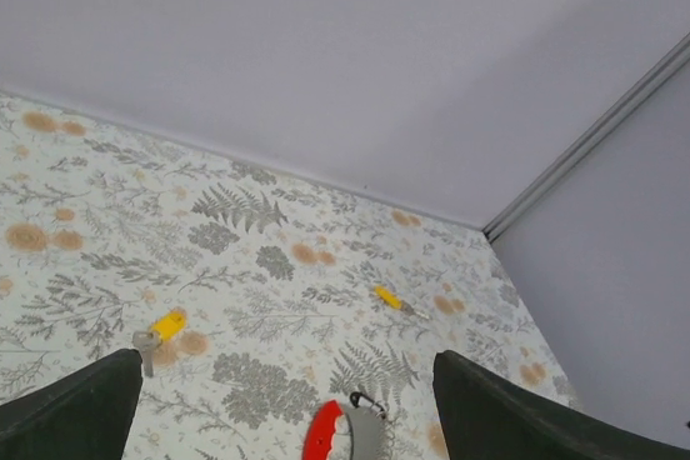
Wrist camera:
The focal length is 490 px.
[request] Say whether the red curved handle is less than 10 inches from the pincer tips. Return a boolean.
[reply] False
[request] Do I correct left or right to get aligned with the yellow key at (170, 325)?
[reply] left
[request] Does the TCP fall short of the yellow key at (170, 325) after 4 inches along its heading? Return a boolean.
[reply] True
